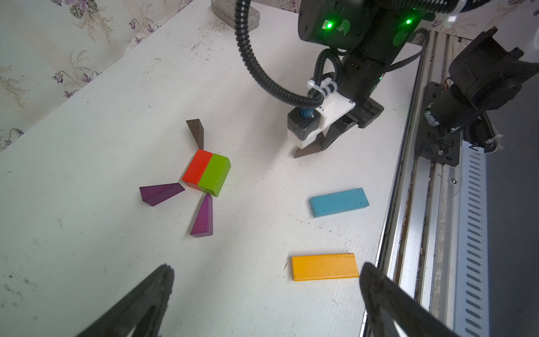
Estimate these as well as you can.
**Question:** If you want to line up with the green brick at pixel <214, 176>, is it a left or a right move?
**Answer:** Left.

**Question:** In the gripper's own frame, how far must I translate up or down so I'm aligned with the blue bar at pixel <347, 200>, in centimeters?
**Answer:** Down 9.9 centimeters.

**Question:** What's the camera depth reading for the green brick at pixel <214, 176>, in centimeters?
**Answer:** 31.3 centimeters.

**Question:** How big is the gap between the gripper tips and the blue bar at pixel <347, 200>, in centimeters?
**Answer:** 25.1 centimeters.

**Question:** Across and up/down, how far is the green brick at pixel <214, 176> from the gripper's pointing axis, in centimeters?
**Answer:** Left 8.6 centimeters, then down 6.7 centimeters.

